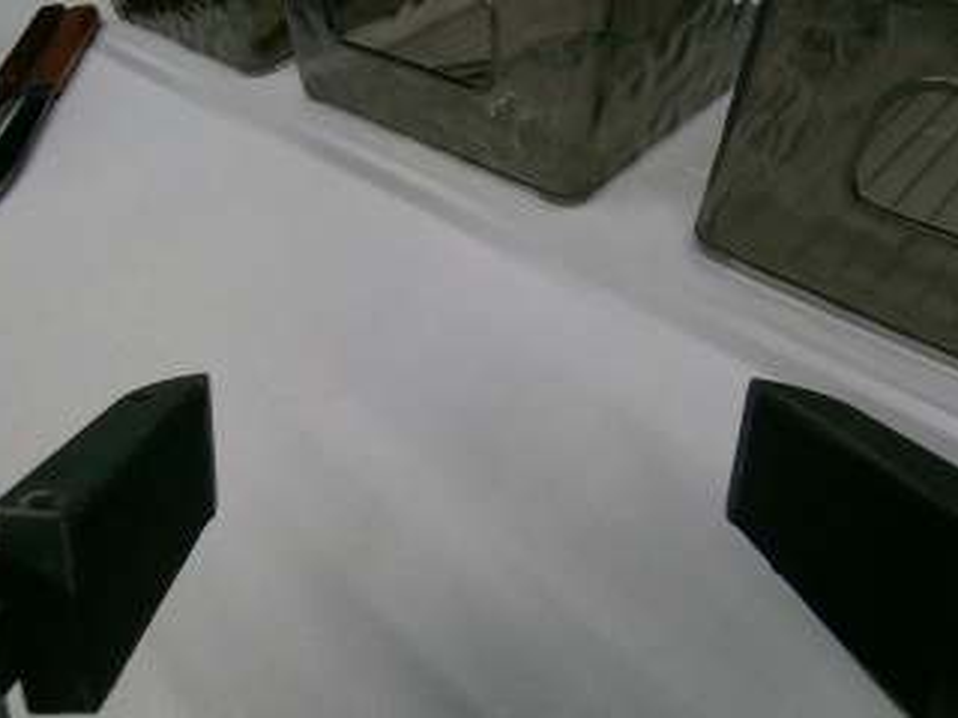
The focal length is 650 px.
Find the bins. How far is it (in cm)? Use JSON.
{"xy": [522, 91], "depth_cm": 20.3}
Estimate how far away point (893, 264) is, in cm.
15.8
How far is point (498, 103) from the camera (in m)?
0.212
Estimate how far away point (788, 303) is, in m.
0.179
